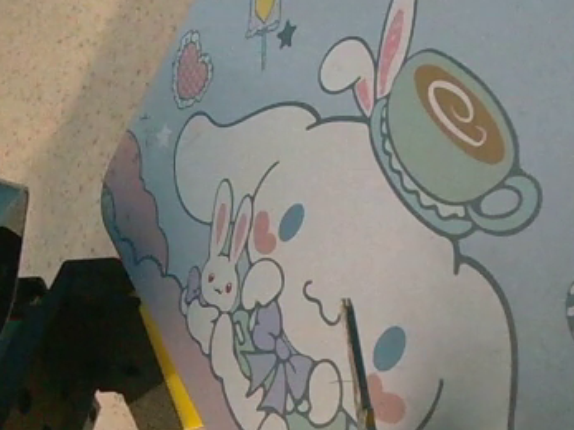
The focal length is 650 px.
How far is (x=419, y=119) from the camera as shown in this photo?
0.107 m

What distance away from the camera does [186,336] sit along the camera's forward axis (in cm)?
14.6

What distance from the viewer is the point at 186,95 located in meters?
0.164

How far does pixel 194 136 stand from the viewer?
15.8cm

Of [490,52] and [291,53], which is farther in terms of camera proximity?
[291,53]

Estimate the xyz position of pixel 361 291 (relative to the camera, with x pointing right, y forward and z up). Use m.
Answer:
(0.013, 0.110, -0.013)

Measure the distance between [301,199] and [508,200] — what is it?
0.148 feet

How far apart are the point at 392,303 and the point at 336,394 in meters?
0.019

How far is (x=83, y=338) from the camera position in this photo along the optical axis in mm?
201

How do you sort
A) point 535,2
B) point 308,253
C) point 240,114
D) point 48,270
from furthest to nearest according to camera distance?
point 48,270 > point 240,114 > point 308,253 > point 535,2

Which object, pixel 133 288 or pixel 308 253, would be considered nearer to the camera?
pixel 308 253

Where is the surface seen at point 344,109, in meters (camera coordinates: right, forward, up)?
(0.011, 0.121, 0.019)

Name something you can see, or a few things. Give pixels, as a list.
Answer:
- key (361, 381)

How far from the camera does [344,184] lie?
118 mm

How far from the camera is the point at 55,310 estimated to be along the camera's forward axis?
0.187 meters

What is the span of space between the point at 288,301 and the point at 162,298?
0.142 ft

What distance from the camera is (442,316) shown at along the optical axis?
9.7 cm

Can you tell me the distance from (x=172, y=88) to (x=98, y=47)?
0.799 ft
